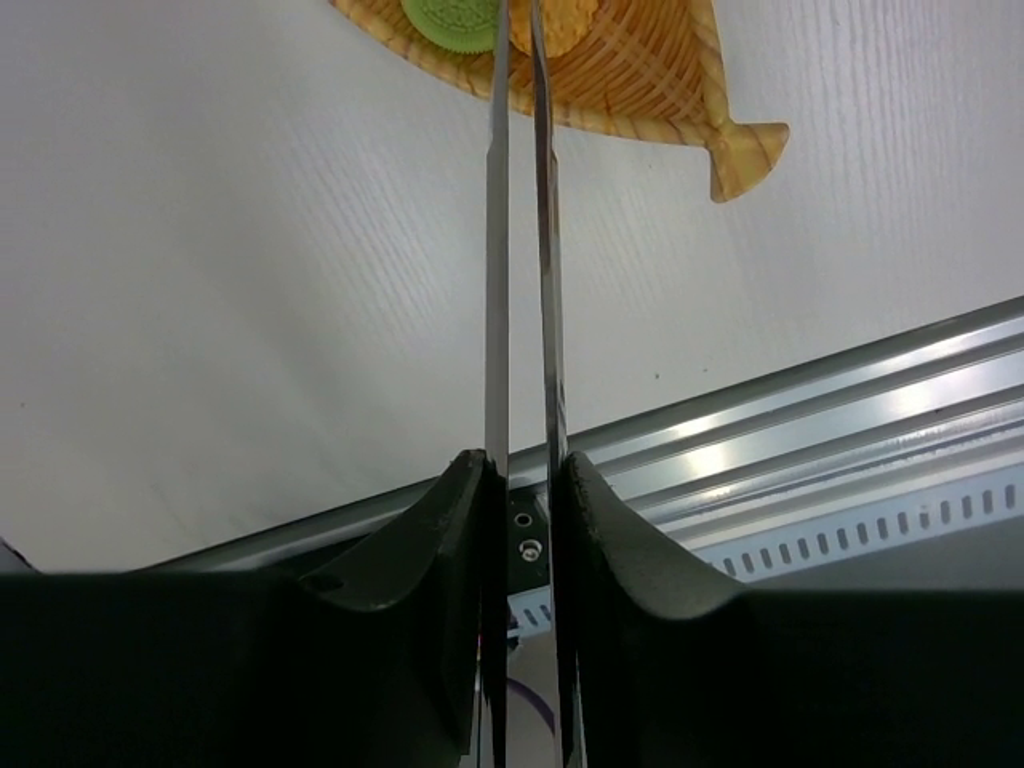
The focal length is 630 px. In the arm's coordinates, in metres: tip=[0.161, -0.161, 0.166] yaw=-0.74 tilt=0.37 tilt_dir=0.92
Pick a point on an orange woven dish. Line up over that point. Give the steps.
Orange woven dish: at (645, 76)
Where the gripper would land: (540, 260)
Error right in the picture ≈ 0.038 m
Error up in the picture ≈ 0.078 m
Picture right, in the arm's axes = (cos(yaw), sin(yaw)) = (cos(-0.74), sin(-0.74)) = (0.738, -0.674)
Picture up, in the arm's axes = (-sin(yaw), cos(yaw)) = (0.674, 0.738)
Move = error right × picture right + error up × picture up = 0.038 × (0.738, -0.674) + 0.078 × (0.674, 0.738) = (0.081, 0.032) m
Target = tip + move = (0.161, -0.161) + (0.081, 0.032) = (0.242, -0.129) m
Length of the move = √(0.081² + 0.032²) = 0.087 m
Lined up already (within 0.02 m)? 0.087 ≥ 0.02, so no
